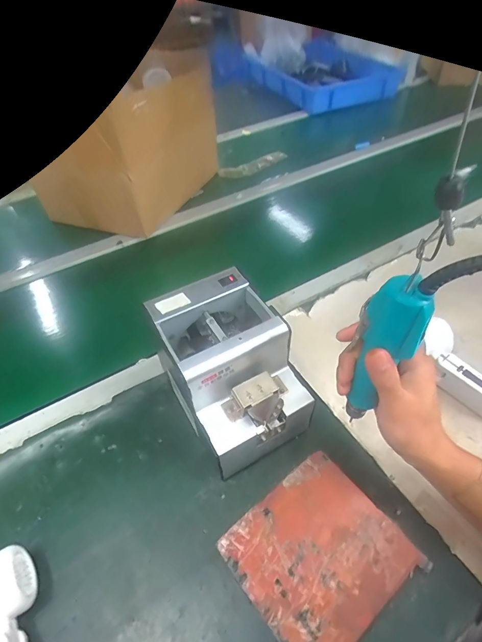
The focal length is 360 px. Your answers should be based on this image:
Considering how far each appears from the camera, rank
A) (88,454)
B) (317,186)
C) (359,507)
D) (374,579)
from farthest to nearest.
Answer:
(317,186) → (88,454) → (359,507) → (374,579)

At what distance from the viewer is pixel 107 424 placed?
1.542 ft

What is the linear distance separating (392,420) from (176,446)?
263 millimetres

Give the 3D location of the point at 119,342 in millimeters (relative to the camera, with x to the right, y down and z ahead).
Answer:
(-279, 50, 825)

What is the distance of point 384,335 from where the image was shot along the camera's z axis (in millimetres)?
299

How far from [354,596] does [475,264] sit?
0.29m

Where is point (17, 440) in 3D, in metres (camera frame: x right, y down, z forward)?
(-0.287, 0.153, 0.462)

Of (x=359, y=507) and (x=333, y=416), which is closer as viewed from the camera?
(x=359, y=507)

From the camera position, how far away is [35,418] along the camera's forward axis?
489mm

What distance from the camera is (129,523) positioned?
1.294 feet

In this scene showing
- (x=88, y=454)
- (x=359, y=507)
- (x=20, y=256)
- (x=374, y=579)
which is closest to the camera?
(x=374, y=579)

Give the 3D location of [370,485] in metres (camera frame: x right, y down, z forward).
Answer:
(0.150, 0.189, 0.415)

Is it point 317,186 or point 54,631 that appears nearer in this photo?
point 54,631

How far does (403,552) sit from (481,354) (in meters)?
0.33

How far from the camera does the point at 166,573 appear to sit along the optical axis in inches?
14.33

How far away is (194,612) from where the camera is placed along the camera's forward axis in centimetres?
34.3

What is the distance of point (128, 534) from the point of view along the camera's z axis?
15.28 inches

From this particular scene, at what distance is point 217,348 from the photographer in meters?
0.37

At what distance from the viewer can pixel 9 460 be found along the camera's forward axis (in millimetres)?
439

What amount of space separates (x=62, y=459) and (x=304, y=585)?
309 millimetres

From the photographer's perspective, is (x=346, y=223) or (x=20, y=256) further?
(x=346, y=223)

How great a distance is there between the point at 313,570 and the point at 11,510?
334mm

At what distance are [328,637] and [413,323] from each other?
26.5 cm
